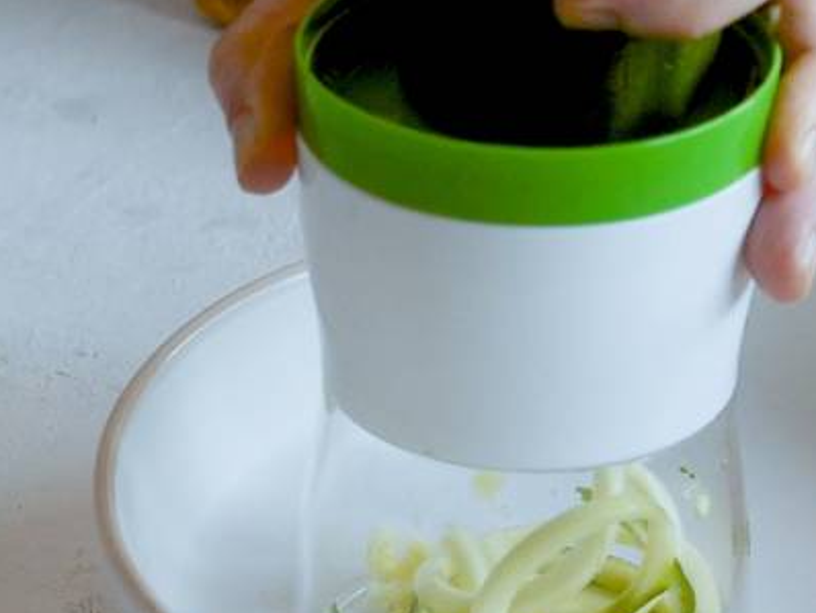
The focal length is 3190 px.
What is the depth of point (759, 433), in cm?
71.1
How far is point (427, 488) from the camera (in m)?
0.676
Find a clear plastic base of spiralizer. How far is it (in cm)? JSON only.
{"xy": [527, 595], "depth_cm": 61.5}
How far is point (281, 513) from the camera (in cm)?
68.0
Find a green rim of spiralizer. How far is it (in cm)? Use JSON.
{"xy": [525, 169], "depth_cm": 52.6}
